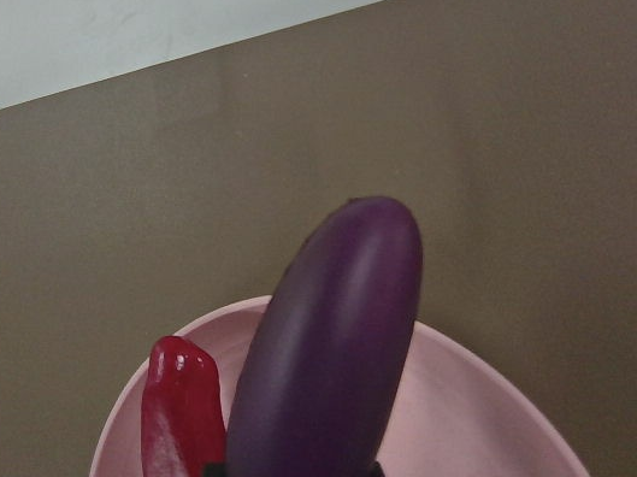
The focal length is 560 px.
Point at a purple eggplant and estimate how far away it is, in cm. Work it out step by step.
Location: (330, 343)
Endpoints: (260, 323), (403, 363)
Apparent size = √((403 − 260)² + (363 − 323)²) = 148 px
True size ≈ 3.5 cm
Distance = focal length × true size / apparent size = 560 × 3.5 / 148 = 13.2 cm
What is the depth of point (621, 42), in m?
0.201
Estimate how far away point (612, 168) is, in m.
0.197
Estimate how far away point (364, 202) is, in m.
0.144
